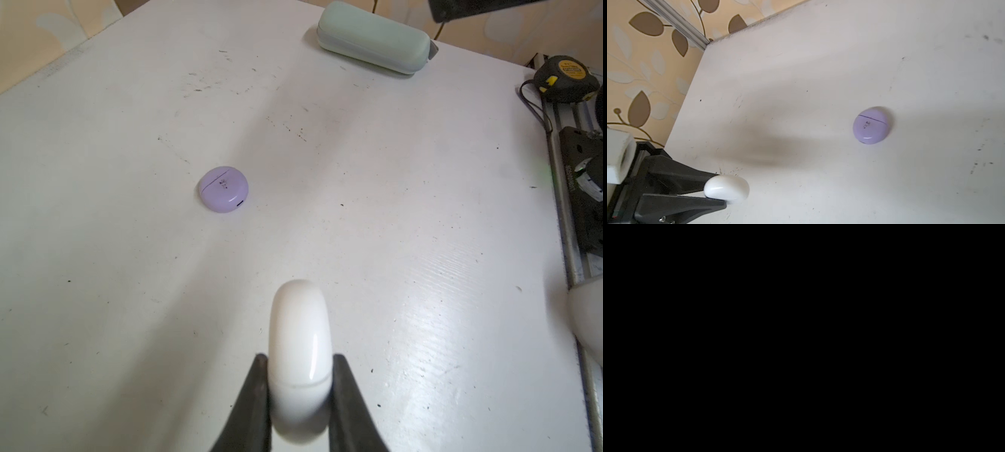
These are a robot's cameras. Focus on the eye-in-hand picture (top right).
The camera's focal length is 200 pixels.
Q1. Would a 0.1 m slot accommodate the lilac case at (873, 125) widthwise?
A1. Yes

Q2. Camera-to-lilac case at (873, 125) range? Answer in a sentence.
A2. The lilac case at (873, 125) appears at a camera distance of 0.281 m.

